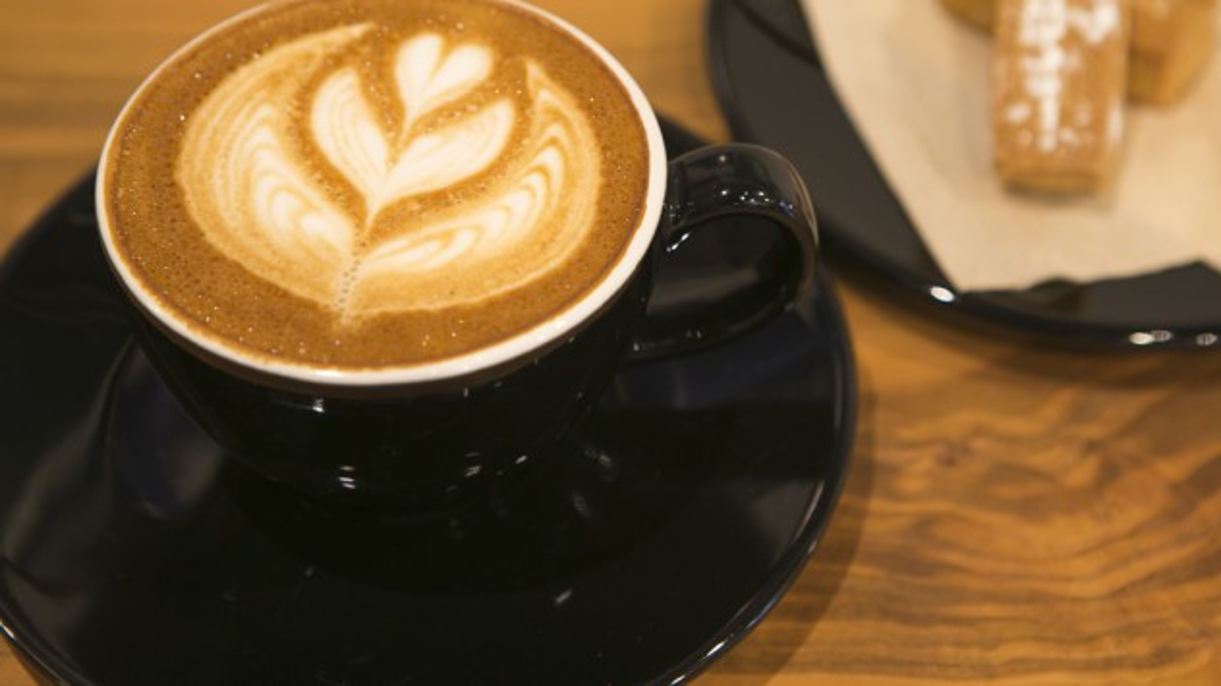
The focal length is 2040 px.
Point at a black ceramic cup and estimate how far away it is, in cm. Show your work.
Position in the image: (520, 379)
Edge pixels: (230, 455), (810, 228)
Size in the image = √((810 - 230)² + (455 - 228)²) = 623 px
Physical size ≈ 10.5 cm
Depth = focal length × physical size / size in the image = 2040 × 10.5 / 623 = 34.4 cm
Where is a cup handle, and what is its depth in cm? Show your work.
Position in the image: (725, 250)
Edge pixels: (669, 354), (777, 153)
Size in the image = √((777 - 669)² + (354 - 153)²) = 228 px
Physical size ≈ 4.3 cm
Depth = focal length × physical size / size in the image = 2040 × 4.3 / 228 = 38.5 cm
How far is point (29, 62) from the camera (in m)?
0.468
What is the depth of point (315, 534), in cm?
36.3
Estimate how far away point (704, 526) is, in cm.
36.6
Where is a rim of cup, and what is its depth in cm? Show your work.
Position in the image: (435, 366)
Edge pixels: (111, 257), (659, 203)
Size in the image = √((659 - 111)² + (257 - 203)²) = 551 px
Physical size ≈ 8.9 cm
Depth = focal length × physical size / size in the image = 2040 × 8.9 / 551 = 33.0 cm
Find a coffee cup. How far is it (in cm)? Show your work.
Position in the image: (416, 238)
Edge pixels: (103, 232), (816, 244)
Size in the image = √((816 - 103)² + (244 - 232)²) = 713 px
Physical size ≈ 12.2 cm
Depth = focal length × physical size / size in the image = 2040 × 12.2 / 713 = 34.9 cm
